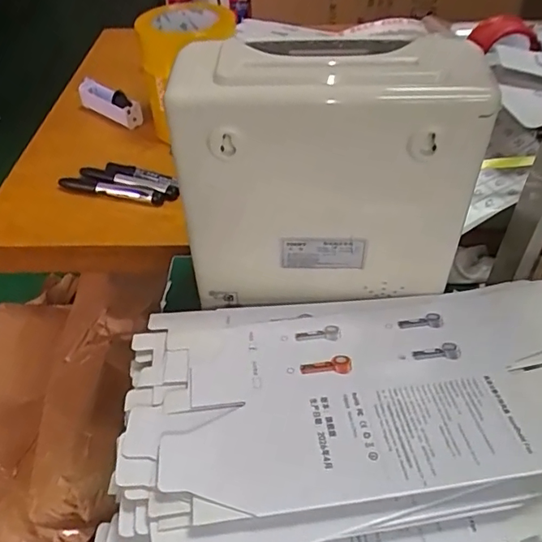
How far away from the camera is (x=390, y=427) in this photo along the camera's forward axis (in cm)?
29.9

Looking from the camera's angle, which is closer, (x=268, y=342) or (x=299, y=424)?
(x=299, y=424)

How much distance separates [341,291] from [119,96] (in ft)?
1.515

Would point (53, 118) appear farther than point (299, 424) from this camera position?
Yes

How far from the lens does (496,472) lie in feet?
0.889

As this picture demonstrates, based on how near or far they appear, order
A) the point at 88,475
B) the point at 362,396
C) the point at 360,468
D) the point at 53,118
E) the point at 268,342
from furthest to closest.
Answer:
the point at 88,475 → the point at 53,118 → the point at 268,342 → the point at 362,396 → the point at 360,468

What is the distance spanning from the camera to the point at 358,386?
320 mm

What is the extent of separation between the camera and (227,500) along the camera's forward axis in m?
0.268

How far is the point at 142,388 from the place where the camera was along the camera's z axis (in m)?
0.336

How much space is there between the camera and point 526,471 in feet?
0.884

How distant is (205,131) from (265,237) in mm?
91

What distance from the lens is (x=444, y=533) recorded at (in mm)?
288

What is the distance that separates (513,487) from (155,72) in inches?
21.97

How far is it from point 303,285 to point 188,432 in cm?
13.9

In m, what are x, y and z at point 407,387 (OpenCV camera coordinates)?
(0.083, 0.070, 0.320)

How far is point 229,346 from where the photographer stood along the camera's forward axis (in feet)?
1.162

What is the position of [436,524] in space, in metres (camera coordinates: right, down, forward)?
(0.091, 0.139, 0.289)

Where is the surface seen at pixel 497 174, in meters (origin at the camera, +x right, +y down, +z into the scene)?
(0.194, -0.082, 0.451)

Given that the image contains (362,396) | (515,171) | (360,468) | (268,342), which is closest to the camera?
(360,468)

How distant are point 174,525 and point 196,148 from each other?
207 millimetres

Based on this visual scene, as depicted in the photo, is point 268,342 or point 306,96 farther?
point 268,342

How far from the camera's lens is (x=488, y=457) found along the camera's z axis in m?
0.278

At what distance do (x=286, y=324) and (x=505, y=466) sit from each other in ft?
0.518
